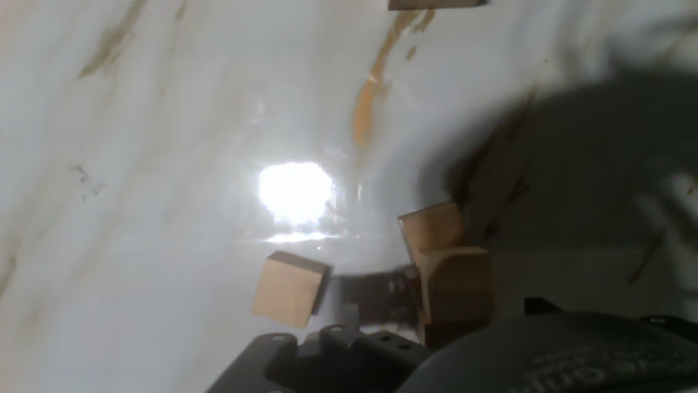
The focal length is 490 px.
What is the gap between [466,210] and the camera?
0.910ft

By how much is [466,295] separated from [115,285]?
0.636 ft

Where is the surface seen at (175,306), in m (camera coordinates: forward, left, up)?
(0.279, 0.102, -0.061)

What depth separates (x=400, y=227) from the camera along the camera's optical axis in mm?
274

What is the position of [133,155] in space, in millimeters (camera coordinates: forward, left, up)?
(277, 124, 24)

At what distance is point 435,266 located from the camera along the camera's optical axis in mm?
221

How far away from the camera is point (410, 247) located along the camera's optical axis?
0.26 m

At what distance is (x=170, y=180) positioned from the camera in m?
0.28

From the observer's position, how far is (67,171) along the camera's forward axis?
277 mm

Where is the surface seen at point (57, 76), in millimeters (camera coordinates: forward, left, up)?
(276, 166, 68)

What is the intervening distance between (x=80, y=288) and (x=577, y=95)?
0.981 ft

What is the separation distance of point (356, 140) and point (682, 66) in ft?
0.61

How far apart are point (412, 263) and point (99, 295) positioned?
0.18 m

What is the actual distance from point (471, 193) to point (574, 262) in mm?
69

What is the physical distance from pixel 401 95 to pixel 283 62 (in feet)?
0.23

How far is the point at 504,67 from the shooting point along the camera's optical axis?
0.28 metres

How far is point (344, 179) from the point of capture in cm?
27.7

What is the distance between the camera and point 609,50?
27.6cm
